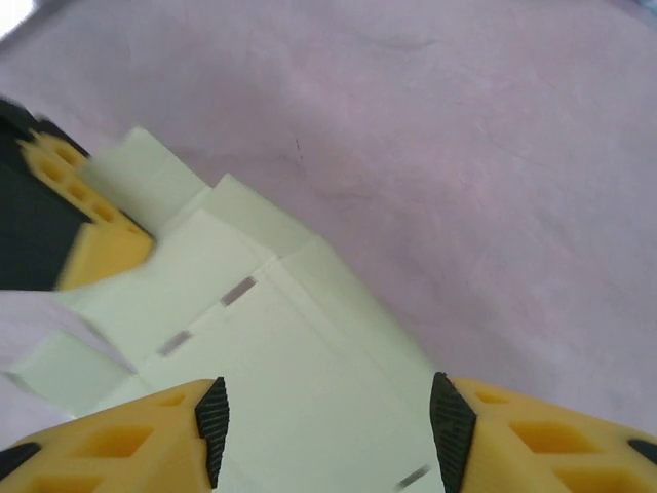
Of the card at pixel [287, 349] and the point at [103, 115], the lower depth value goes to the card at pixel [287, 349].
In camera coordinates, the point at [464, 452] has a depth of 7.2 cm.
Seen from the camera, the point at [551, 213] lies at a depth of 28.5 cm.
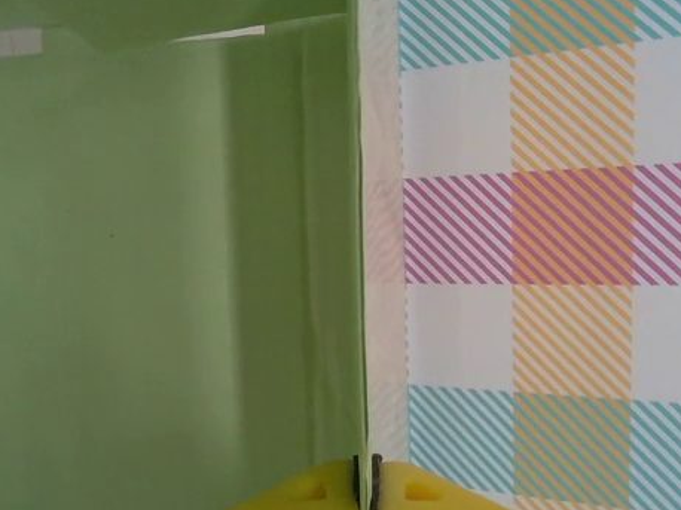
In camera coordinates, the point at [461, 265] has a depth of 47.3 cm.
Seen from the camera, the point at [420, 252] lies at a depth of 48.6 cm.
